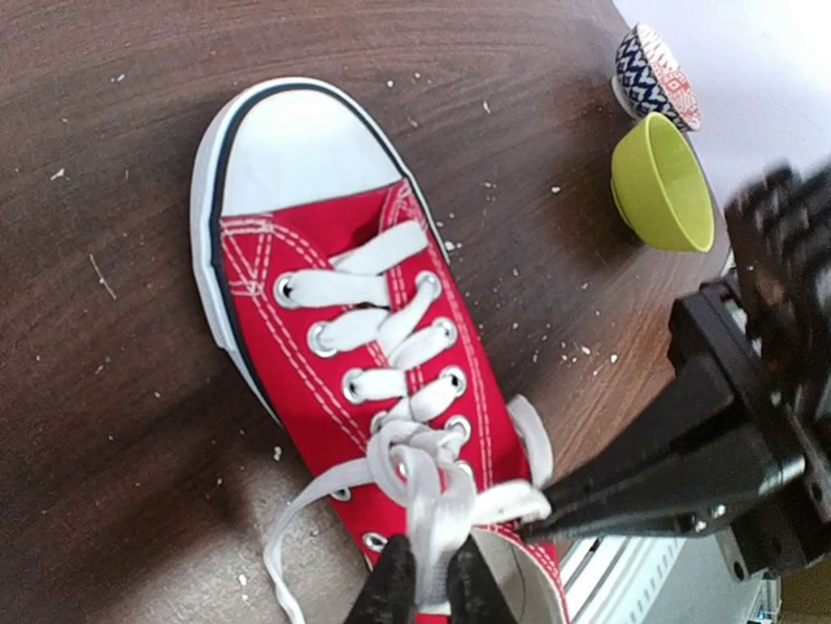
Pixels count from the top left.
[INFO] L/R of the patterned bowl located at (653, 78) w.r.t. gripper: right
[INFO] the patterned bowl forward distance from tips along the gripper's pointing direction (cm): 29
